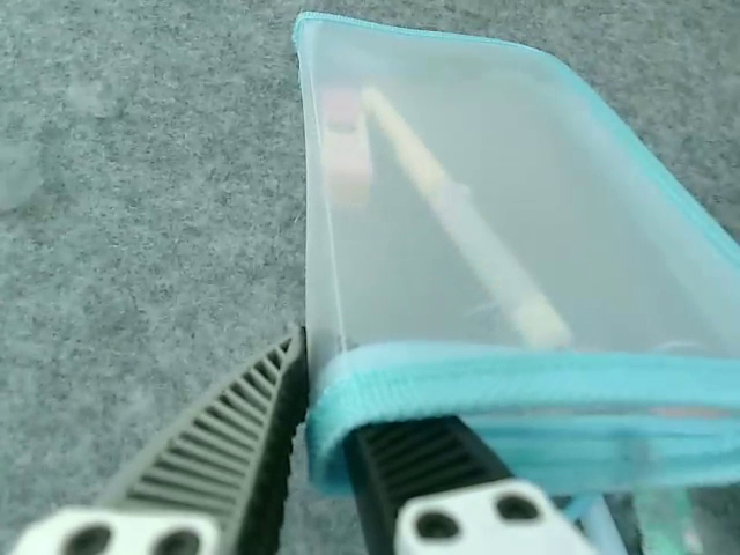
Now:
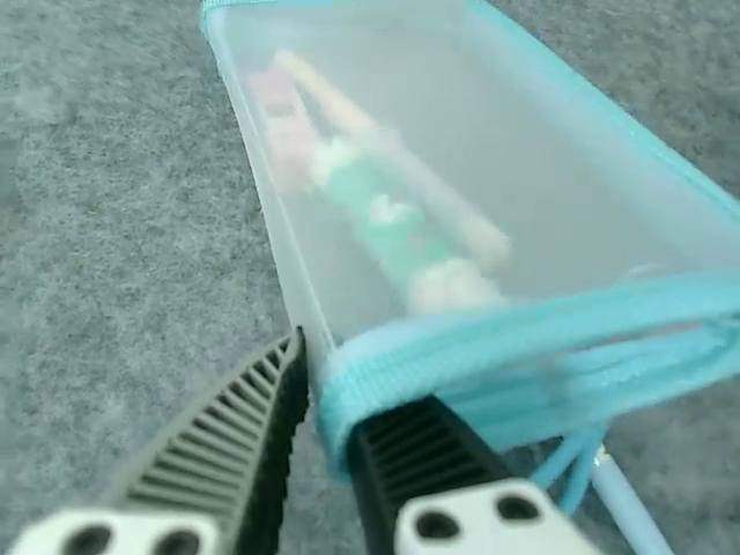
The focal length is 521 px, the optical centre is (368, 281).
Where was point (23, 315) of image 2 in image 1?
[60, 301]
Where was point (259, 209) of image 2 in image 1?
[294, 219]
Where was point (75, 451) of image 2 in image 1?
[101, 439]
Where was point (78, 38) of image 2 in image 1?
[129, 35]
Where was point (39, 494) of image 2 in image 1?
[63, 478]
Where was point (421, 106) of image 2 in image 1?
[458, 132]
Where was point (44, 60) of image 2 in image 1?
[95, 54]
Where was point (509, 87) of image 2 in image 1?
[544, 119]
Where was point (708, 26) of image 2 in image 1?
out of view
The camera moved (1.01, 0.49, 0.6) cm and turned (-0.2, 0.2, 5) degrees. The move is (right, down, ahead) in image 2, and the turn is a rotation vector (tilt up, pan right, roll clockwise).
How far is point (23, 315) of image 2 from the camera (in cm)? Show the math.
Same point in image 1: (60, 301)
Lens distortion: small
Without the rotation = (60, 301) rotated by (0.2, -0.2, -5) degrees = (60, 326)
Shift in x = 60 - 23 = 37 px
Pixels from centre = 60 - 368 = -308 px
Depth = (focal length * move right - pixels from centre * move ahead) / shift = (521 * 1.01 - (-308) * 0.6) / 37 = (526.21 - (-184.8)) / 37 = 711.01 / 37 = 19.2 cm
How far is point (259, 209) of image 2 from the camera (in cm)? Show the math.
Same point in image 1: (294, 219)
Lens distortion: small
Without the rotation = (294, 219) rotated by (0.2, -0.2, -5) degrees = (287, 224)
Shift in x = 287 - 259 = 28 px
Pixels from centre = 287 - 368 = -81 px
Depth = (focal length * move right - pixels from centre * move ahead) / shift = (521 * 1.01 - (-81) * 0.6) / 28 = (526.21 - (-48.6)) / 28 = 574.81 / 28 = 20.5 cm
